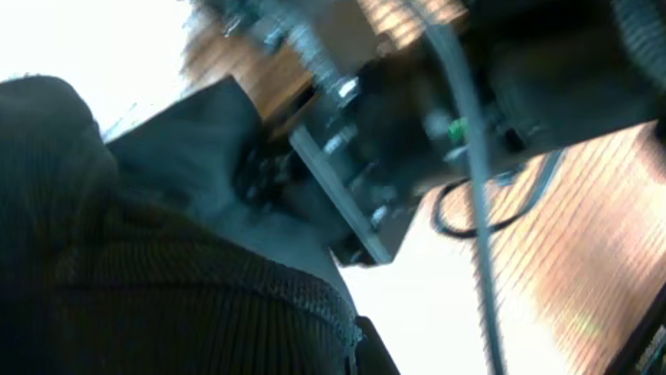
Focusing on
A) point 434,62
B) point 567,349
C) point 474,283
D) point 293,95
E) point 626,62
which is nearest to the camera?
point 626,62

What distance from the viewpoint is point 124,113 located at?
248 mm

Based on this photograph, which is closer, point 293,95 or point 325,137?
point 325,137

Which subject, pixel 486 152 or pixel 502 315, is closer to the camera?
pixel 486 152

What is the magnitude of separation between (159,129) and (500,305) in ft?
0.896

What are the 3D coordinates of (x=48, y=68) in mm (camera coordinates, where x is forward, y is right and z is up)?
(232, -143, 60)

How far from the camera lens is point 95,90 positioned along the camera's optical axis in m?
0.241

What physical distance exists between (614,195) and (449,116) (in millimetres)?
321

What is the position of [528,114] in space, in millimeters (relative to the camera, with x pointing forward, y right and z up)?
(140, 59, 22)

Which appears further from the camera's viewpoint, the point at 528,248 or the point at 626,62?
the point at 528,248

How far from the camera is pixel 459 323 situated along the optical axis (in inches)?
13.54

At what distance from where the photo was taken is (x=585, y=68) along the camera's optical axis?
12.2 cm

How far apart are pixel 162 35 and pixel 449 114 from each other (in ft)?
0.574

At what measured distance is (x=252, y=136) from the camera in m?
0.268

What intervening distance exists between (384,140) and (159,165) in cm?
13.6

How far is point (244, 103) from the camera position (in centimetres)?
26.8

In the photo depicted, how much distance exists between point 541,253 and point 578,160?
0.082 metres

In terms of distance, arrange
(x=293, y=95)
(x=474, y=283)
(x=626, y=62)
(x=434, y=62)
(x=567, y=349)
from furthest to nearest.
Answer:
(x=567, y=349)
(x=474, y=283)
(x=293, y=95)
(x=434, y=62)
(x=626, y=62)

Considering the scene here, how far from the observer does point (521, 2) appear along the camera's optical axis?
0.419ft

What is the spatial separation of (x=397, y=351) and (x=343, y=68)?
22.2cm

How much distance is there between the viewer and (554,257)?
1.230 feet

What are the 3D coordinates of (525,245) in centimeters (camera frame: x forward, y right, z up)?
(36.3, 14.9, -4.5)

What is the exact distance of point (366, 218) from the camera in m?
0.171
